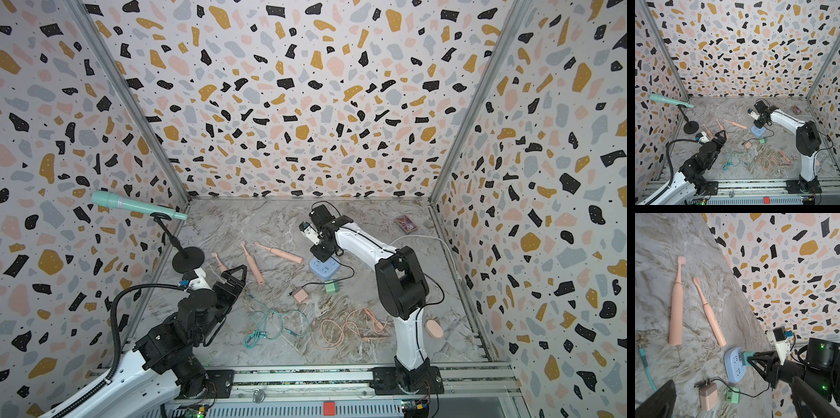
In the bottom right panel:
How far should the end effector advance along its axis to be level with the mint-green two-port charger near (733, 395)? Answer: 154 millimetres
